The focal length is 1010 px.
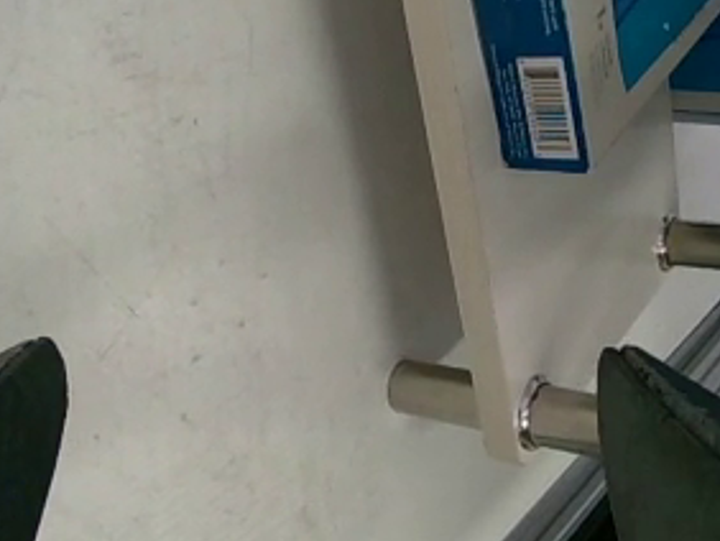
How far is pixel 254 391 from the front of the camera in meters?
0.368

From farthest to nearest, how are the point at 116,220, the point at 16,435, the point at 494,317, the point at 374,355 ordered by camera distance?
1. the point at 374,355
2. the point at 494,317
3. the point at 116,220
4. the point at 16,435

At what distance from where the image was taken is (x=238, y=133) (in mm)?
346

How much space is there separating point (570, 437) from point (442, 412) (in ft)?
0.214

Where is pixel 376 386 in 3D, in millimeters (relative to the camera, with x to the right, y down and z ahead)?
(7, 50, 433)

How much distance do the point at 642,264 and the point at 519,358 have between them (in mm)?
130

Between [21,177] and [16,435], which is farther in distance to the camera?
[21,177]

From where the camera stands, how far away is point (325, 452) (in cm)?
40.7

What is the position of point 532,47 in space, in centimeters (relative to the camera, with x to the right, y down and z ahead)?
(5.6, -7.3, 32.7)

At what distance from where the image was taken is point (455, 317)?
47.9cm

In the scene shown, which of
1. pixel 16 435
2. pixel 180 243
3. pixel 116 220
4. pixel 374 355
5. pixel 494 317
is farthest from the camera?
pixel 374 355

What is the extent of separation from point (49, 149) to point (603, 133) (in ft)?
0.606

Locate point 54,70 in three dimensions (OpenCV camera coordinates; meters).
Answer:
(-0.086, -0.057, 0.283)

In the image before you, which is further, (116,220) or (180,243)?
(180,243)

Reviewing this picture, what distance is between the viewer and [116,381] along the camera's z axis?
31.5cm

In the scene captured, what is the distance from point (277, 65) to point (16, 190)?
4.55 inches

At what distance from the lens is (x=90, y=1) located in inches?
11.44

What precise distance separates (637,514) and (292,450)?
27.0cm

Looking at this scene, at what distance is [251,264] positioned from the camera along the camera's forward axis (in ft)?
1.180

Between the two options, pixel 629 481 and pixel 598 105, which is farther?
pixel 598 105

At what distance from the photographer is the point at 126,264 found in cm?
31.2

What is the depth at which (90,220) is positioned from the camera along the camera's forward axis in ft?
0.982

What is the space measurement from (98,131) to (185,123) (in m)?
0.035
